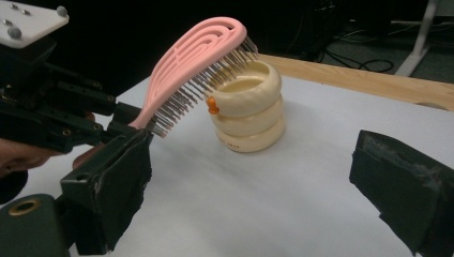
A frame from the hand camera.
- Does the cream holder measure less than 0.14 m from side to side? True or false?
- true
- I want to know how far the pink brush seen at <183, 77> is from the camera. Reply in plain English.
- Close to 0.165 m.
- What's the z-distance of the cream holder from the camera? Reply in plain English.
- Depth: 0.266 m.
